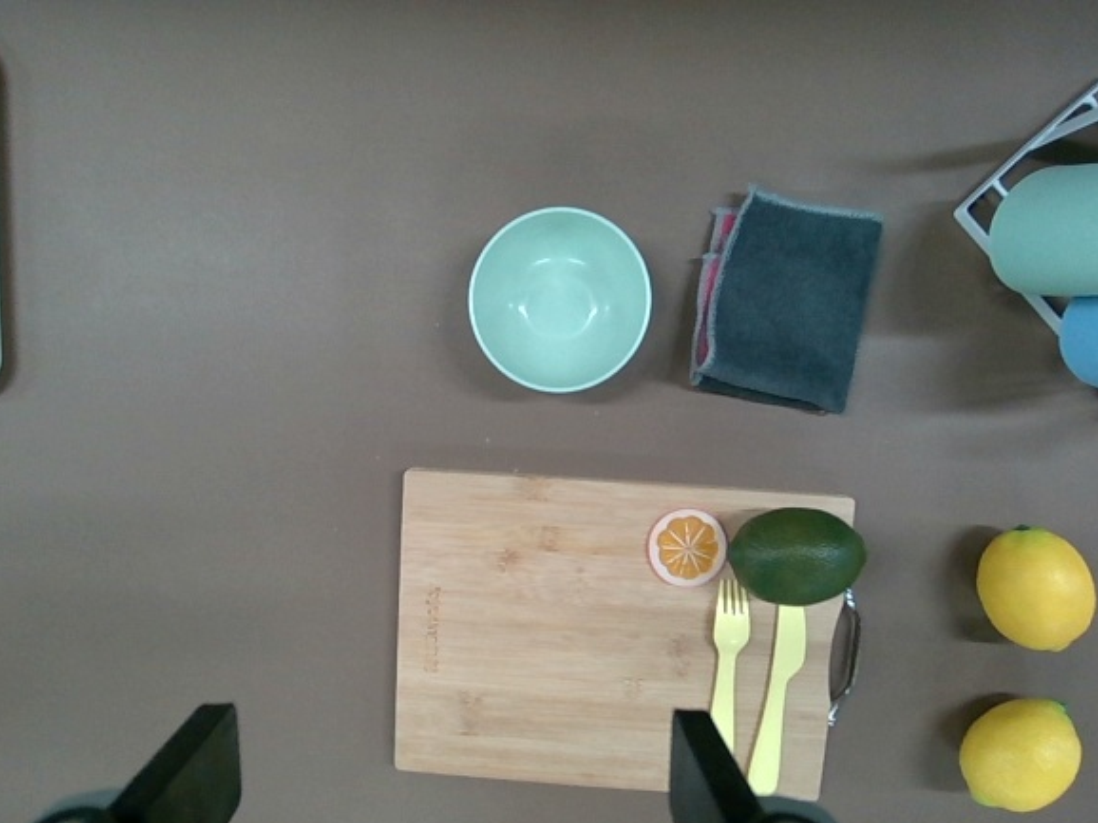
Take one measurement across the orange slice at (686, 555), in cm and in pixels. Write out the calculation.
Real size ≈ 5.7 cm
Edges: (686, 508), (686, 586)
Size in the image = 586 - 508 = 78 px
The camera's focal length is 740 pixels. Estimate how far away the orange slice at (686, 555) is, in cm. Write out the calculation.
Distance = focal length · real size / size in the image = 740 · 5.7 / 78 = 54.1 cm
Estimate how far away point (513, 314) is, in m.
0.52
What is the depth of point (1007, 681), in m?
0.55
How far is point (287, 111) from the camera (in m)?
0.53
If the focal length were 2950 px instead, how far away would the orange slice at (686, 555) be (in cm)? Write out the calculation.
Distance = focal length · real size / size in the image = 2950 · 5.7 / 78 = 215.6 cm
